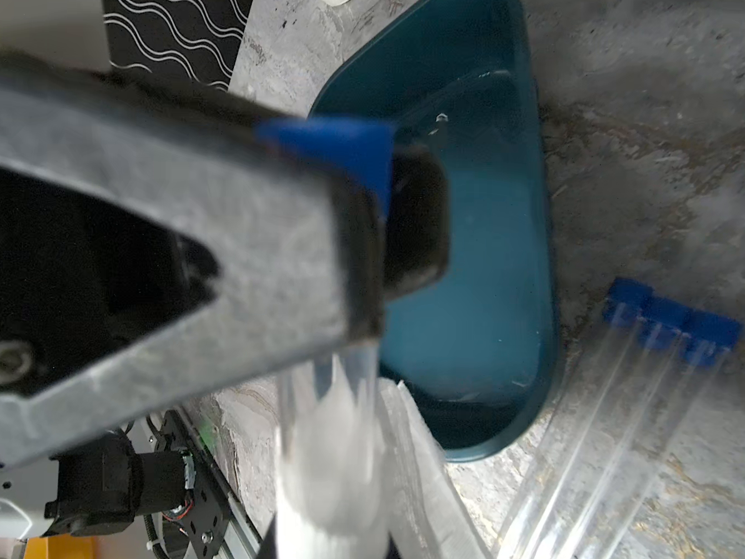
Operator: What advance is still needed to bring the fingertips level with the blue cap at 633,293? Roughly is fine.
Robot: 10cm
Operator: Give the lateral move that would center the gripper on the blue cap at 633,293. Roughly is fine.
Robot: 14cm right
